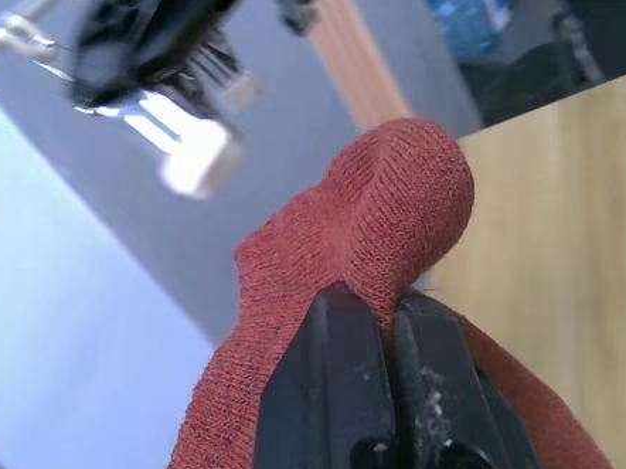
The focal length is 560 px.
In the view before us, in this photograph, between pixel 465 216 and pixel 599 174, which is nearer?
pixel 465 216

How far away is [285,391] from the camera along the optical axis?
0.226 ft

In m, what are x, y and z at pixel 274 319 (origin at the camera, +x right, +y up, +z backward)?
(-0.008, -0.019, -0.119)

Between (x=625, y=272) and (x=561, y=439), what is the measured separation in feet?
0.902

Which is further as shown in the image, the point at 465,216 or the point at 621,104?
the point at 621,104

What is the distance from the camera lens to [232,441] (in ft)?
0.336

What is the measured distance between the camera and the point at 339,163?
0.393 feet

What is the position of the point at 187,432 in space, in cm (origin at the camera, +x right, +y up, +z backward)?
(-2.6, -4.1, -11.2)

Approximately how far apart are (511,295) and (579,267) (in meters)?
0.048

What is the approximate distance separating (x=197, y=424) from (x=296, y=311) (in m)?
0.031

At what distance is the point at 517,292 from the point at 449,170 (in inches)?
12.25

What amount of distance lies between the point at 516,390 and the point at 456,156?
4.3cm

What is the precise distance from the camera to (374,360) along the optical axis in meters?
0.071

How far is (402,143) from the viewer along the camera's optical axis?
9.9 cm

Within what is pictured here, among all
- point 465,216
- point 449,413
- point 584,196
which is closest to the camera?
point 449,413

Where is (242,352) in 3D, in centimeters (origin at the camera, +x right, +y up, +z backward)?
(-1.5, -2.6, -11.9)

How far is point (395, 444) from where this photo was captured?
62 mm

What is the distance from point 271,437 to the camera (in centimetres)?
6.4

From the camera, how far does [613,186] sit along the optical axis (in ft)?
1.310

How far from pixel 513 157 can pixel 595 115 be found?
0.252ft

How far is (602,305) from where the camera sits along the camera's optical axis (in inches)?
12.68

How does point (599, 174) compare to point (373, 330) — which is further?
point (599, 174)

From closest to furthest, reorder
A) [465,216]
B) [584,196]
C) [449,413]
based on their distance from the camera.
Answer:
[449,413] < [465,216] < [584,196]
